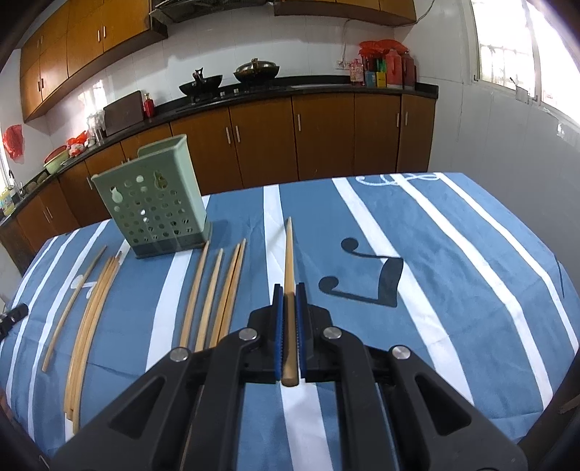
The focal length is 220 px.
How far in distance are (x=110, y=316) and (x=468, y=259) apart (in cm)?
47.3

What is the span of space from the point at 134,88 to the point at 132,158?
2.655 feet

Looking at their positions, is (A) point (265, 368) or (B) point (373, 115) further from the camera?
(B) point (373, 115)

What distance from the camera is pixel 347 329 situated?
18.5cm

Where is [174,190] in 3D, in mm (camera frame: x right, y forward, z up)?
(-137, 237, 54)

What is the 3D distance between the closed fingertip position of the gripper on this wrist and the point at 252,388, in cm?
9.4

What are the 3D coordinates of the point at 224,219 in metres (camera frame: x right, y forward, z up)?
(-0.101, 0.341, 0.027)

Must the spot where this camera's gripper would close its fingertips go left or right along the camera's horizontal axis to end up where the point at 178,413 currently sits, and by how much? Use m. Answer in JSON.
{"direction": "left", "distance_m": 0.034}

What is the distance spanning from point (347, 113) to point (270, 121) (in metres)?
0.513

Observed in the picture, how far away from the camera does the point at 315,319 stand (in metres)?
0.091

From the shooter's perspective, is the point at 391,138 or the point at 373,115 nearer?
the point at 373,115

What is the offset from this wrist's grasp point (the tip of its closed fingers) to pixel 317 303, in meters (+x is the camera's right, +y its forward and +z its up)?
(0.027, 0.082, -0.030)

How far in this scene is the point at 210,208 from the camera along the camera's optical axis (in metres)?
0.369

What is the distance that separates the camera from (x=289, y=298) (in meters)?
0.121

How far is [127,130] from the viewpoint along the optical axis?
1.122m

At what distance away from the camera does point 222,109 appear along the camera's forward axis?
112.6cm

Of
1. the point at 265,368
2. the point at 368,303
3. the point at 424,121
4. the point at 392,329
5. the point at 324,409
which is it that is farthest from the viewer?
the point at 424,121

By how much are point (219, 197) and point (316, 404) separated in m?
0.361

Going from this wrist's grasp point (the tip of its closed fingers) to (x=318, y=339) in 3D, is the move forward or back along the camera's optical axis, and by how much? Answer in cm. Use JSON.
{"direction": "back", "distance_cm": 5.0}

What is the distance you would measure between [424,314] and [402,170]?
175.6 cm

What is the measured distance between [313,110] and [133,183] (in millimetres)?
1295

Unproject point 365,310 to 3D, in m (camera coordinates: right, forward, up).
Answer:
(0.074, 0.198, -0.071)

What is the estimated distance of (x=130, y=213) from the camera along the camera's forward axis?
0.238 m

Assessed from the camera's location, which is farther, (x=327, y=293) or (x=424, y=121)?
(x=424, y=121)

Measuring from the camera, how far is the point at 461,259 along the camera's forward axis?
0.746 ft

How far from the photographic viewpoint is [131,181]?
0.210 m

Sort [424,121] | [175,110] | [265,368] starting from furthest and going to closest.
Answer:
[424,121] → [175,110] → [265,368]
